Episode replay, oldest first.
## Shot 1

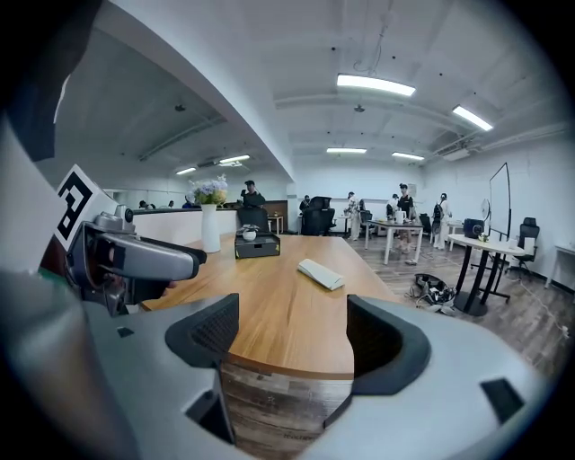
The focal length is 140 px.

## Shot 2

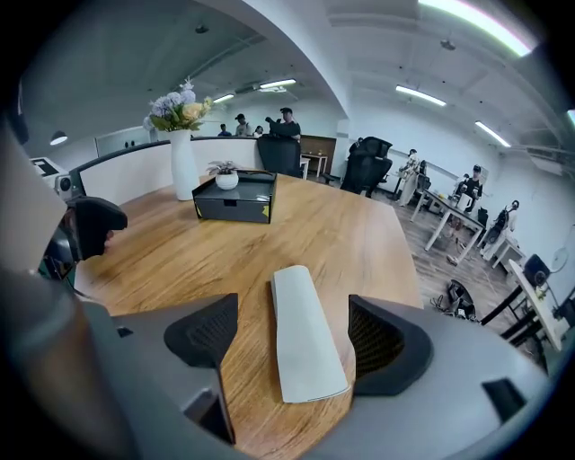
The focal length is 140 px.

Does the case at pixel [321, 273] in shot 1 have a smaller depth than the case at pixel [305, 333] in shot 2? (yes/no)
No
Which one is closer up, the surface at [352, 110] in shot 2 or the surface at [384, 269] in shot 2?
The surface at [384, 269] in shot 2
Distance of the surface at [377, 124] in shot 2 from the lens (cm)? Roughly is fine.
314 centimeters
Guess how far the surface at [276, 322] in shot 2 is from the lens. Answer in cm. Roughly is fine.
16 centimeters
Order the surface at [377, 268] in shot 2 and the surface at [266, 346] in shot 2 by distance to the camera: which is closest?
The surface at [266, 346] in shot 2
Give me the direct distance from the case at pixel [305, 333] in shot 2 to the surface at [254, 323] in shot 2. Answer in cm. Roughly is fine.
7 centimeters
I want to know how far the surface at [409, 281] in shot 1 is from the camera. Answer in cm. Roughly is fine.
154 centimeters
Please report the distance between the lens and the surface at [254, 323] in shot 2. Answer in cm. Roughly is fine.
15 centimeters
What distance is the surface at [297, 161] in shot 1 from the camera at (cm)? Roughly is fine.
518 centimeters
